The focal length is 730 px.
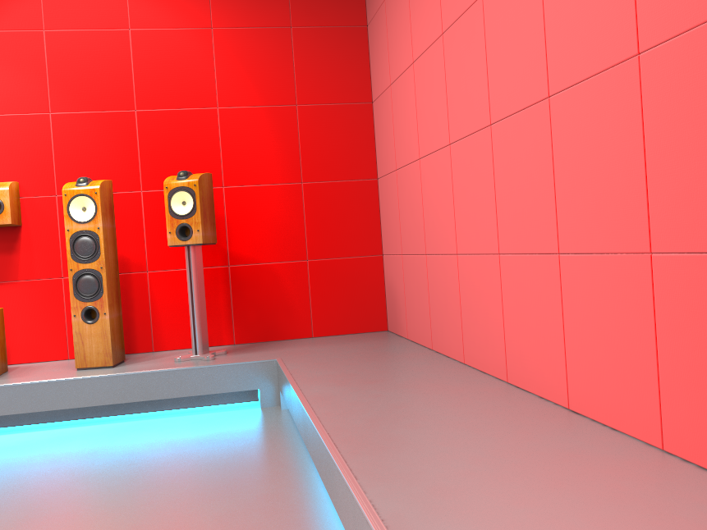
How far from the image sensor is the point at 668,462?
1756 mm

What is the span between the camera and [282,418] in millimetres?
3575

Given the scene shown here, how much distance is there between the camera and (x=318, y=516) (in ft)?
7.35

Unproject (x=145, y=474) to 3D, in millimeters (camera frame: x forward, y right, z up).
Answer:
(2797, -797, -805)

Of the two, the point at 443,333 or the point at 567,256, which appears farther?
the point at 443,333

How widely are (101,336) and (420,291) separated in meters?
1.75

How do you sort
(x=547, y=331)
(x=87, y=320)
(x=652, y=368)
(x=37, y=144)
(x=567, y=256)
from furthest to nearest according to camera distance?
(x=37, y=144) > (x=87, y=320) > (x=547, y=331) > (x=567, y=256) > (x=652, y=368)

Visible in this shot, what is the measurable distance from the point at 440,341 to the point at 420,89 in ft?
4.18

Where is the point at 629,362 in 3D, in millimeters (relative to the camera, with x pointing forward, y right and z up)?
(1965, 743, -262)

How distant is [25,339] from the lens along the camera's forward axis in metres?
4.38

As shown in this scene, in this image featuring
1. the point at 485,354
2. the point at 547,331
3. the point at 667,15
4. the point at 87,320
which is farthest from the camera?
the point at 87,320

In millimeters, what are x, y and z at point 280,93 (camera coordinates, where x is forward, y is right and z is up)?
(4642, -467, 1099)

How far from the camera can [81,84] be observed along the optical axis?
4.42 meters

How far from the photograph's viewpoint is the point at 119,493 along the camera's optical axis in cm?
259

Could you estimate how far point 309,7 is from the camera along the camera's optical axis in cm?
467

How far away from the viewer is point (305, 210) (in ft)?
15.4

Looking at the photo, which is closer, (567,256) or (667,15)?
(667,15)

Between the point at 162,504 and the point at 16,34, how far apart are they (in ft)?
10.5

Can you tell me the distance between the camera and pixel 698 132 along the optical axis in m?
1.62

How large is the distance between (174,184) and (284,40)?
130 centimetres

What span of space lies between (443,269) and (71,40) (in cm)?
270

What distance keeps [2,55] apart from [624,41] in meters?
3.79

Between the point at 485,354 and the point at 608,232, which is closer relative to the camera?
the point at 608,232
